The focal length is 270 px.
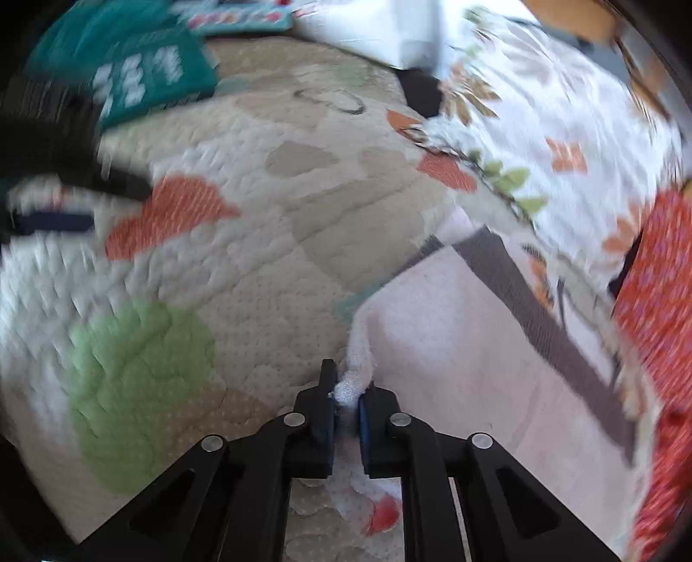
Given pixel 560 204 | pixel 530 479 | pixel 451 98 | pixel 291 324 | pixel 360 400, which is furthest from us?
pixel 451 98

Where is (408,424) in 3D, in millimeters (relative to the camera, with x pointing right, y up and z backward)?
(21, -39, -73)

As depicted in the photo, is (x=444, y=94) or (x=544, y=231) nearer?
(x=544, y=231)

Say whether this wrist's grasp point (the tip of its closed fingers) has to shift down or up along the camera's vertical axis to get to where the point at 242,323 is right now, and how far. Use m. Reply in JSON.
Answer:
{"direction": "up", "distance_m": 0.024}

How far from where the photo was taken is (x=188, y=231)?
13.8cm

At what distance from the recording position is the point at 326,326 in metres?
0.139

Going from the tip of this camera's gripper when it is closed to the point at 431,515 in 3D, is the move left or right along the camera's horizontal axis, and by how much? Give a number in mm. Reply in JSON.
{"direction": "right", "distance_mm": 19}

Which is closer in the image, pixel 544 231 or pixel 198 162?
pixel 198 162

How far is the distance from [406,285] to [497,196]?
0.271m

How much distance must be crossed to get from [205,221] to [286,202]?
0.194 feet

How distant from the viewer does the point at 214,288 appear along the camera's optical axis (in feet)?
0.415

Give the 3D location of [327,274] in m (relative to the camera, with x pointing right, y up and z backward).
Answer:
(-0.008, 0.014, -0.159)

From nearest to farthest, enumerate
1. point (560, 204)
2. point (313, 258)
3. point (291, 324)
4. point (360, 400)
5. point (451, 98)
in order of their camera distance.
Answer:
point (360, 400), point (291, 324), point (313, 258), point (560, 204), point (451, 98)

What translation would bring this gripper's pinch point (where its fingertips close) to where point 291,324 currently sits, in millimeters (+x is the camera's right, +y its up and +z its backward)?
(-26, 23, -3)

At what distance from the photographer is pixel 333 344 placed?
13.5 centimetres

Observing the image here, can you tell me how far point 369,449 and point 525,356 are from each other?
5.58 inches

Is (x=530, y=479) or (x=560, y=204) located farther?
(x=560, y=204)

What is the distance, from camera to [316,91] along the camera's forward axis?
0.317m

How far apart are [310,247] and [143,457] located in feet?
0.493

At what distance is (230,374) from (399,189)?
21.6 centimetres

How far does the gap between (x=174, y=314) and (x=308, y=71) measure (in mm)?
480

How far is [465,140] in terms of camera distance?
306 mm

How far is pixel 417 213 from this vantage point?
226mm

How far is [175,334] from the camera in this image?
0.107 m

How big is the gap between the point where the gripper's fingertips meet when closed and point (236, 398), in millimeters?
54

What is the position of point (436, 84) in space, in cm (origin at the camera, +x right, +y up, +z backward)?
(19.4, 43.2, -38.6)

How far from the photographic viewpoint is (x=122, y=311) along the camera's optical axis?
10.2 cm
